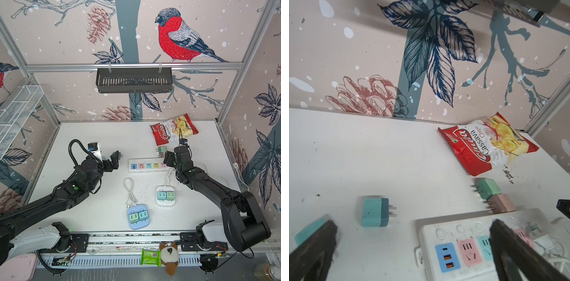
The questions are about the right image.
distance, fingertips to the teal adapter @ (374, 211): 20.6 centimetres
